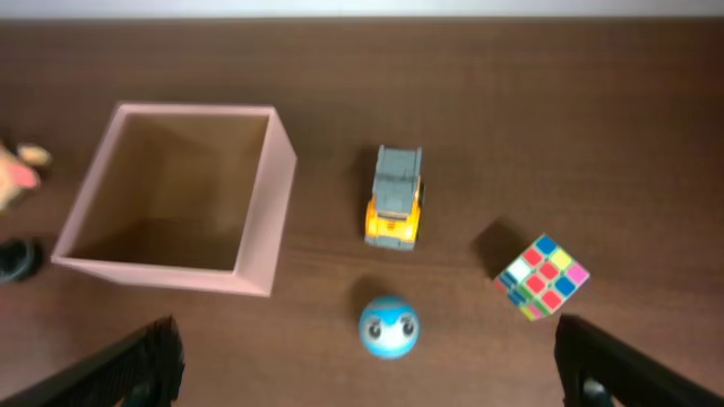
The arm's lateral step to align the jaws with the blue round face toy is 0.026 metres to the right.
Measured left/right from the fingertips, the yellow toy truck sits 0.039 metres to the right.
The colour cube at 544,276 lies roughly 0.313 metres from the fingertips.
